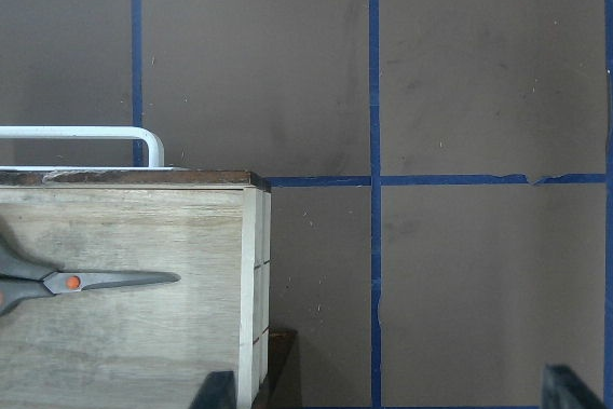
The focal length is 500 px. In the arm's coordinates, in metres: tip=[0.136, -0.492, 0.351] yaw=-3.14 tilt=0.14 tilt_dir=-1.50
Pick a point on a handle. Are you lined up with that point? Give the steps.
Handle: at (8, 132)
Spot straight below the gripper: (366, 268)
Gap right in the image: about -0.264 m
Gap up in the image: about 0.120 m
Image right, in the arm's axes = (cos(yaw), sin(yaw)) = (cos(-3.14), sin(-3.14)) = (-1.000, -0.002)
Image up, in the arm's axes = (-sin(yaw), cos(yaw)) = (0.002, -1.000)
Move = gap right * image right + gap up * image up = -0.264 * (-1.000, -0.002) + 0.120 * (0.002, -1.000) = (0.264, -0.119) m
Goal = tip + move = (0.136, -0.492) + (0.264, -0.119) = (0.400, -0.611) m
Distance to move = sqrt(0.264^2 + (-0.119)^2) = 0.290 m
Lined up (within 0.02 m)? 0.290 >= 0.02, so no
